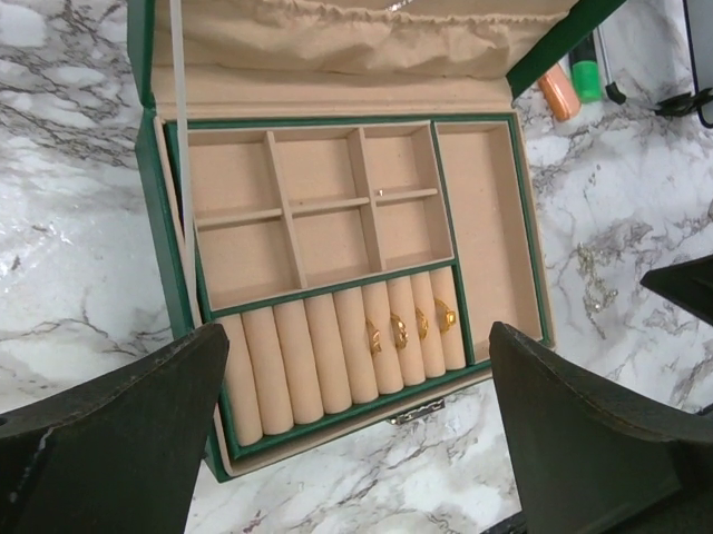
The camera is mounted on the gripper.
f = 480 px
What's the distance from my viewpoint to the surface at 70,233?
249 millimetres.
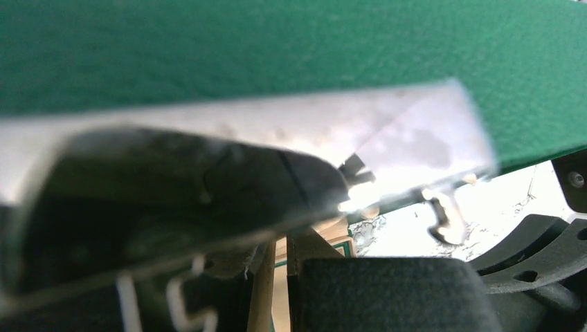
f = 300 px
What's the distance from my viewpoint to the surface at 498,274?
141 millimetres.
